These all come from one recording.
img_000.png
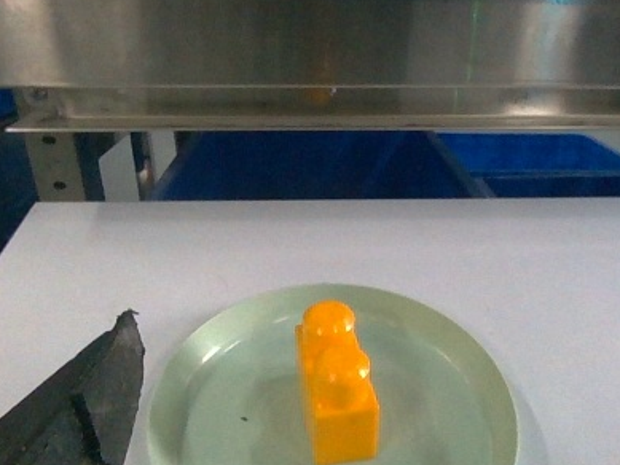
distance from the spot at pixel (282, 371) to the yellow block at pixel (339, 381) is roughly 8.0 cm
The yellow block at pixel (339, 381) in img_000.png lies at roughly 28.5 cm from the camera.
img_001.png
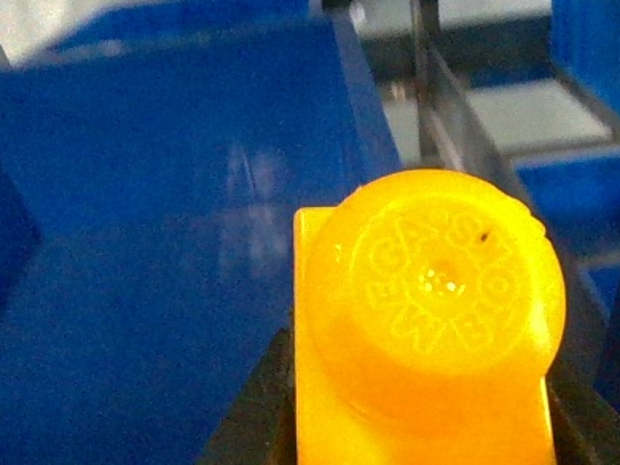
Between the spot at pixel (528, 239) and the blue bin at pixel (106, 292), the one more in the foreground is the spot at pixel (528, 239).
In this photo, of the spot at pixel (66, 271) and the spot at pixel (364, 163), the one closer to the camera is the spot at pixel (364, 163).
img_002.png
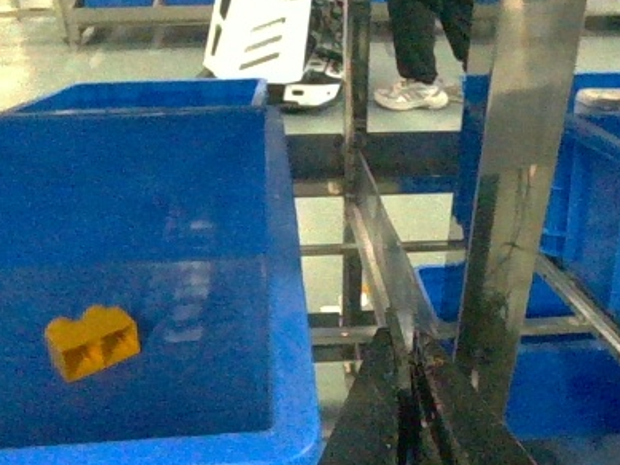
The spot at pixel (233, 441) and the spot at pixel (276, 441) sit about 1.6 cm from each other.
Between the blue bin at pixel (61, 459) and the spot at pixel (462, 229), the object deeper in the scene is the spot at pixel (462, 229).
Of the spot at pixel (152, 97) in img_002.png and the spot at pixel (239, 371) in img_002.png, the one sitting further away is the spot at pixel (152, 97) in img_002.png.
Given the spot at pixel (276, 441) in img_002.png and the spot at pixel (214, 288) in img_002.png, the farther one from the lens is the spot at pixel (214, 288) in img_002.png.
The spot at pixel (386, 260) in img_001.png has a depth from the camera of 6.9 cm.
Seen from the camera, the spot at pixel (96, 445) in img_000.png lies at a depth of 8.1 cm.
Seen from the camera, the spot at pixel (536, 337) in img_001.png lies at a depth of 6.6 cm.
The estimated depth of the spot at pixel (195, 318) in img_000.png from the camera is 40.8 cm.
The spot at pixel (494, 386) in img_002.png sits 38.0 cm from the camera.
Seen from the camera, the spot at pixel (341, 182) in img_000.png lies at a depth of 99.3 cm.
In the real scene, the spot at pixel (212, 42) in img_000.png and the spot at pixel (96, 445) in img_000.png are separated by 38.9 cm, point to point.
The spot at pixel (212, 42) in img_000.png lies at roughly 43.5 cm from the camera.
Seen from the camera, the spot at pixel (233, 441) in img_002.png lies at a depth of 23.7 cm.
